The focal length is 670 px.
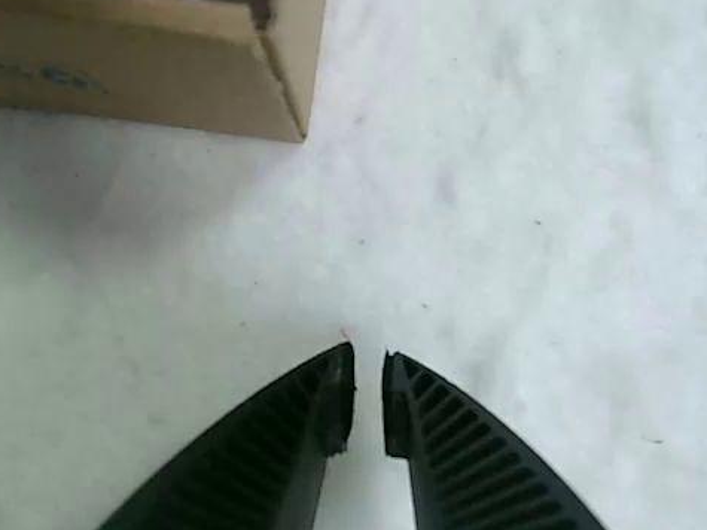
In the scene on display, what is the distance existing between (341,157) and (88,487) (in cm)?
8.9

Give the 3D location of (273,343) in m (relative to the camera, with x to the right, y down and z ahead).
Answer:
(-0.017, 0.017, 0.145)

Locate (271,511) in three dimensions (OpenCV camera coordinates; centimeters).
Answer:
(-1.1, 3.3, 9.1)

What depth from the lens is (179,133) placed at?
152mm

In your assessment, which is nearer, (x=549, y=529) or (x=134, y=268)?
(x=549, y=529)

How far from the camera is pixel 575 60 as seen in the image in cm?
14.9

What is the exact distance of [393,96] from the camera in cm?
15.0

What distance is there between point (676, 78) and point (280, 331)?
0.103m

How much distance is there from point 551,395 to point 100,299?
99 millimetres

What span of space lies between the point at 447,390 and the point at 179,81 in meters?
0.071

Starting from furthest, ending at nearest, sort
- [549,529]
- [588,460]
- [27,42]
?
1. [588,460]
2. [27,42]
3. [549,529]

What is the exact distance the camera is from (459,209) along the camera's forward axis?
14.7cm

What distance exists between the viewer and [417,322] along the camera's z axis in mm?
144

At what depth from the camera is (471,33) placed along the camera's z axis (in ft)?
0.496

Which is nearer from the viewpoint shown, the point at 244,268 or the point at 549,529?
the point at 549,529

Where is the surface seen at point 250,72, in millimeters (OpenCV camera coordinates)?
(-16, -31, 109)

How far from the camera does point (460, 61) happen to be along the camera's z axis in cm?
15.1

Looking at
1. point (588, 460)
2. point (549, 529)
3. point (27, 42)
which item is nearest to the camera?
point (549, 529)

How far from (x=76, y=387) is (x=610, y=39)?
0.139 meters

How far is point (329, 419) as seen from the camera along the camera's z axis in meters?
0.117

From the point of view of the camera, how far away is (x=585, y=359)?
14.2cm
